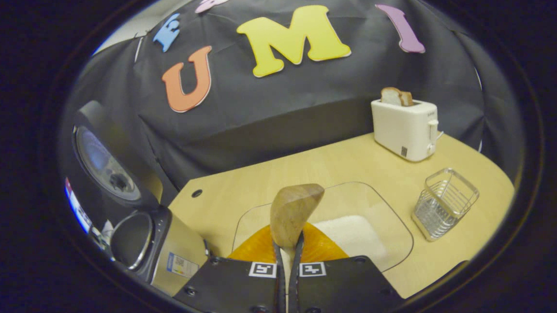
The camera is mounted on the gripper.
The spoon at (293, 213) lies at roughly 9.4 centimetres from the camera.
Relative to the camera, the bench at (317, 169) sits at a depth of 46.3 centimetres.
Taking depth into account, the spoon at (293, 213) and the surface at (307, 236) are 3.5 centimetres apart.
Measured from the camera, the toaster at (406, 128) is 30.9 centimetres away.
